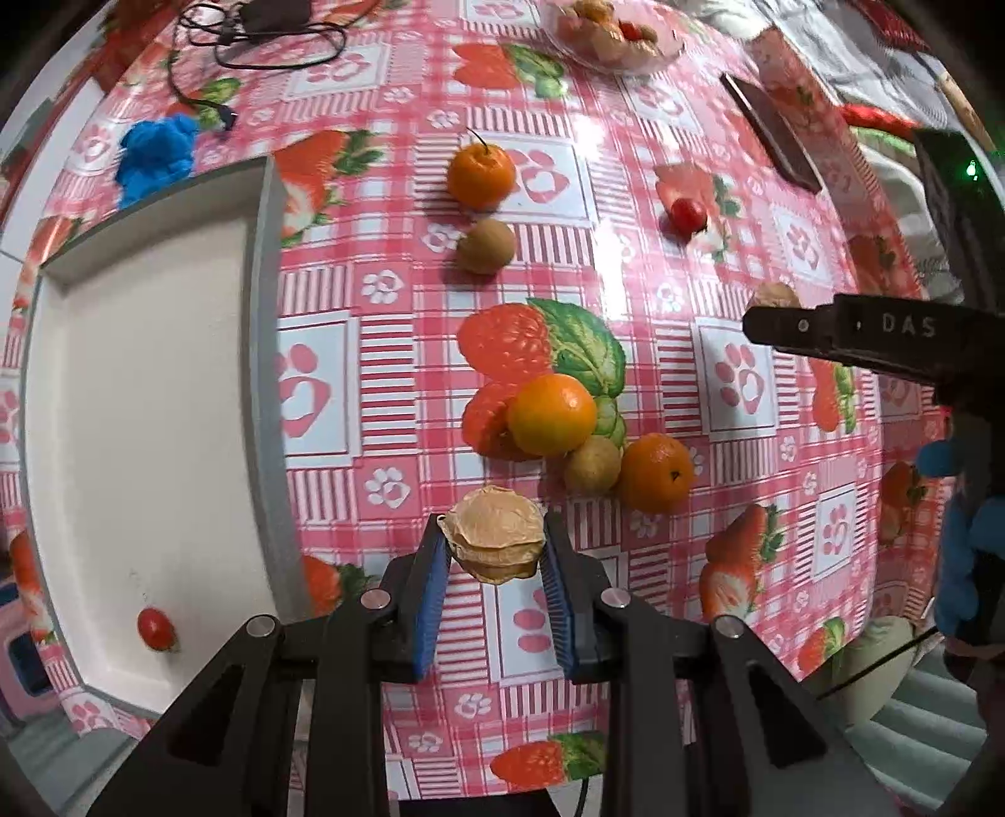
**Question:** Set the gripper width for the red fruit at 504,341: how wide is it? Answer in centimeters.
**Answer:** About 4.2 centimeters

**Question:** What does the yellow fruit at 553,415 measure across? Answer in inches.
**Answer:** About 1.4 inches

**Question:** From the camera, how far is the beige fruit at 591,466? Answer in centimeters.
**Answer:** About 16.1 centimeters

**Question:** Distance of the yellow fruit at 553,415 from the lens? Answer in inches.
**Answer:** About 5.9 inches

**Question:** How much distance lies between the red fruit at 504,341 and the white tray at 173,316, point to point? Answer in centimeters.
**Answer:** About 18.1 centimeters

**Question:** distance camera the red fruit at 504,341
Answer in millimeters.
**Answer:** About 178 millimeters

